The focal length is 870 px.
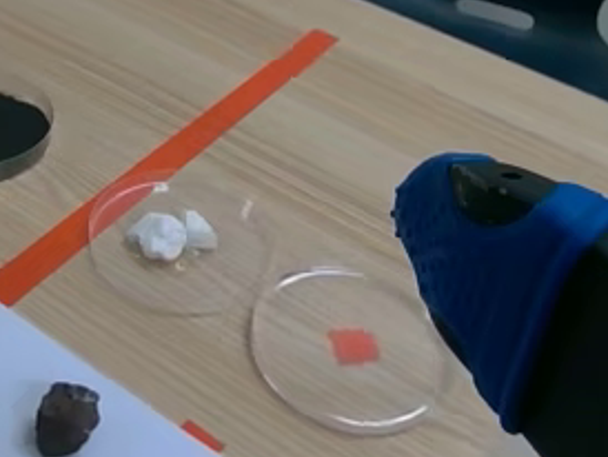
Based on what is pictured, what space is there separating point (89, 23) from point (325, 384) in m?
0.31

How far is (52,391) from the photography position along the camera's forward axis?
1.100 ft

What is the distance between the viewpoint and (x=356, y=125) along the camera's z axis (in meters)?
0.54

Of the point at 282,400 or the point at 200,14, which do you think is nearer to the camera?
the point at 282,400

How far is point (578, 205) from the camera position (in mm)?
96

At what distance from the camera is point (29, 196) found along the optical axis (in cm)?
43.4

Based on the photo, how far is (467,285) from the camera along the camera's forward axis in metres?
0.11

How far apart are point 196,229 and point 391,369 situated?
11.2cm

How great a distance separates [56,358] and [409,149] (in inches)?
10.06

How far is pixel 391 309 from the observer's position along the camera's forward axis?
433 mm

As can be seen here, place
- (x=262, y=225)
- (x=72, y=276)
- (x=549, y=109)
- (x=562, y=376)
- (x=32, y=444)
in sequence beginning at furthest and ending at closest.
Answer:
(x=549, y=109), (x=262, y=225), (x=72, y=276), (x=32, y=444), (x=562, y=376)

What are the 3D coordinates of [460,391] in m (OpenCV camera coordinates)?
(0.067, 0.072, 0.406)

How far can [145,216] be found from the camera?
44.1cm

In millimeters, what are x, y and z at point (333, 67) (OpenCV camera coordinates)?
(19, -107, 579)

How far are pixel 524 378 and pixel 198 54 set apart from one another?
19.06 inches

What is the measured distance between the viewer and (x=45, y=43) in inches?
21.03

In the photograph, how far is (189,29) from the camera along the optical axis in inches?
22.76

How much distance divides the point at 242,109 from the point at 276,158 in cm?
4.8

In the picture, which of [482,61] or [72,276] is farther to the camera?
[482,61]

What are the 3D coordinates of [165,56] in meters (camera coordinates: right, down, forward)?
(-0.089, -0.111, 0.550)

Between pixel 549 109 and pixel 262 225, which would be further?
pixel 549 109

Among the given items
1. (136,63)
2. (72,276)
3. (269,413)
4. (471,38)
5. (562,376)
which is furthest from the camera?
(471,38)

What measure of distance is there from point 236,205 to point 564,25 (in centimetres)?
95.8
